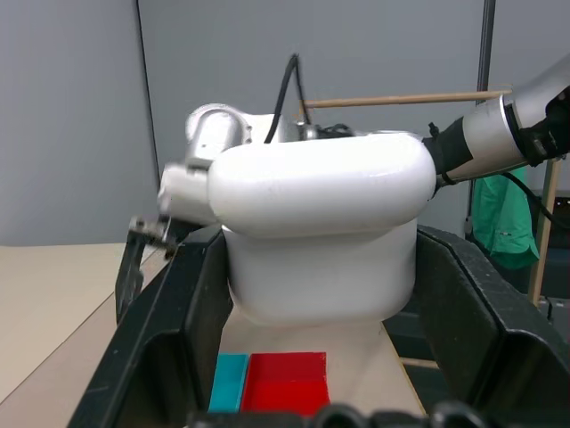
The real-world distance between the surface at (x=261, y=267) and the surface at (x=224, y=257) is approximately 1 centimeter.
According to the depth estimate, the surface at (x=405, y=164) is 7 centimeters from the camera.
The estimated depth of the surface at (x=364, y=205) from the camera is 7 centimeters.
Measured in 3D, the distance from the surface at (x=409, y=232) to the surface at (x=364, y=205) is 2 centimeters.
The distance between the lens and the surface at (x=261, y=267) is 9 centimeters.
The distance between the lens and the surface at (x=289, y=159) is 8 centimeters.
